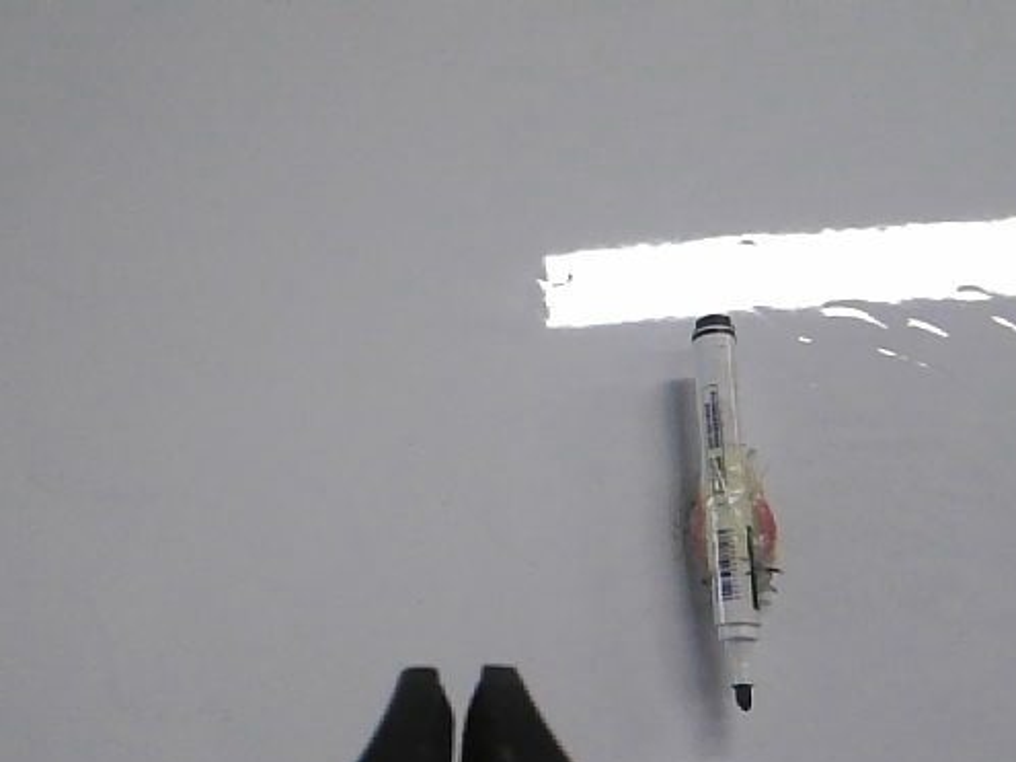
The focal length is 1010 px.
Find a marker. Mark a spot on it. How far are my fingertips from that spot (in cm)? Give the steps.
Where the fingertips would meet: at (455, 739), depth: about 11.6 cm
Marker: at (733, 512), depth: about 35.7 cm
Ahead = object depth - fingertip depth = 35.7 - 11.6 = 24.1 cm
Right of the fingertips: about 9.7 cm
Down from the fingertips: about -1.2 cm
Distance = sqrt(ahead^2 + right^2 + down^2) = sqrt(24.1^2 + 9.7^2 + (-1.2)^2) = 26.0 cm
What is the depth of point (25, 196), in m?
0.423
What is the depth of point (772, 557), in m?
0.351
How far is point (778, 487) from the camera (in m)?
0.362
